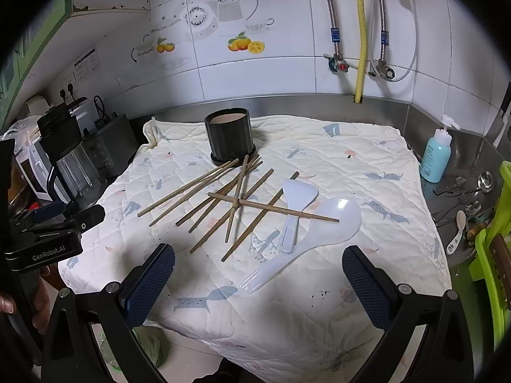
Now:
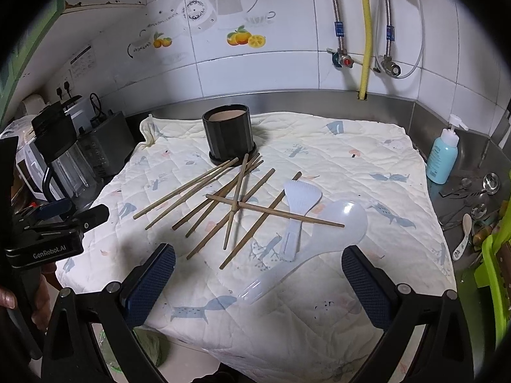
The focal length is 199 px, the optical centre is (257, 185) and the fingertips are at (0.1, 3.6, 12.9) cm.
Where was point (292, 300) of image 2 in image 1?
[290, 290]
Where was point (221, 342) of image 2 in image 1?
[222, 331]
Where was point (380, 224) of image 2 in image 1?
[374, 219]
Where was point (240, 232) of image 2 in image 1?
[240, 227]
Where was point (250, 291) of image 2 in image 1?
[250, 282]
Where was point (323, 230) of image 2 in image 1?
[319, 225]
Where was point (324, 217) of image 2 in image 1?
[320, 213]
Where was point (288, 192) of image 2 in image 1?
[286, 190]
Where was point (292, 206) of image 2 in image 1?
[290, 203]
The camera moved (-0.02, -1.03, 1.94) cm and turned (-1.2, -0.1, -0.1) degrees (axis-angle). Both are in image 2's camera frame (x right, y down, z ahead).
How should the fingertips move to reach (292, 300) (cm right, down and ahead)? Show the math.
Match in image 1: (290, 290)
Lens distortion: too large to triangulate
Estimated depth ≈ 20.7 cm
Right of the camera ≈ 4.2 cm
Down from the camera ≈ 13.8 cm
Offset = (right, down, depth) - fingertips = (4.2, 13.8, 20.7) - (0.1, 3.6, 12.9) = (4.1, 10.2, 7.8) cm
Between the fingers? no
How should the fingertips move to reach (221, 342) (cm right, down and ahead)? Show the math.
Match in image 1: (222, 331)
Lens distortion: too large to triangulate
Estimated depth ≈ 17.6 cm
Right of the camera ≈ -4.2 cm
Down from the camera ≈ 18.3 cm
Offset = (right, down, depth) - fingertips = (-4.2, 18.3, 17.6) - (0.1, 3.6, 12.9) = (-4.3, 14.7, 4.7) cm
Between the fingers? no
